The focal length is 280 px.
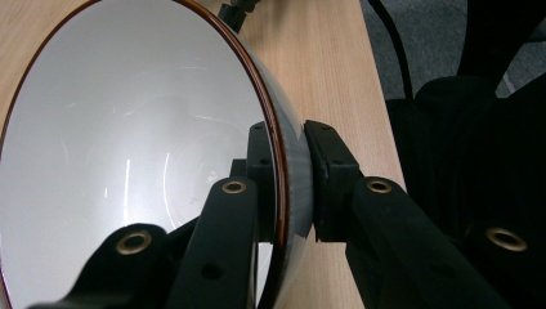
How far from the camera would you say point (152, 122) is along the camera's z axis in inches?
6.81

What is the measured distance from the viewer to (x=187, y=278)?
0.164ft

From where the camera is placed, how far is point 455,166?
25.9cm

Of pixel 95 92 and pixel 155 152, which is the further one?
pixel 155 152

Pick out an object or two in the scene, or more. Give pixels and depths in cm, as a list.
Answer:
- bowl (129,140): 17.5 cm

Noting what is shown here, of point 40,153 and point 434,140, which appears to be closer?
point 40,153

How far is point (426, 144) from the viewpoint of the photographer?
0.284 m

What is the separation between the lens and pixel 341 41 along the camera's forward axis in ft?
0.810

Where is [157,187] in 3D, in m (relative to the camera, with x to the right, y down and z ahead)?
(-0.075, 0.022, 0.182)

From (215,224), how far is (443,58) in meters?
1.077

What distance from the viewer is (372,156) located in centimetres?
19.7

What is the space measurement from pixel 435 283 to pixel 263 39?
253 millimetres

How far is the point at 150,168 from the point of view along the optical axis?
0.593ft

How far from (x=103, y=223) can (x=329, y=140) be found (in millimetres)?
154

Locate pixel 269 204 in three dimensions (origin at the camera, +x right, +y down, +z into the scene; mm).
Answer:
(-1, 15, 84)

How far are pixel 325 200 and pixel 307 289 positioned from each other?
0.107 meters

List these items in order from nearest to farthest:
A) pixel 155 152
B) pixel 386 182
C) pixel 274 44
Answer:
pixel 386 182 → pixel 155 152 → pixel 274 44

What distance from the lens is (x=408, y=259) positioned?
0.052 m
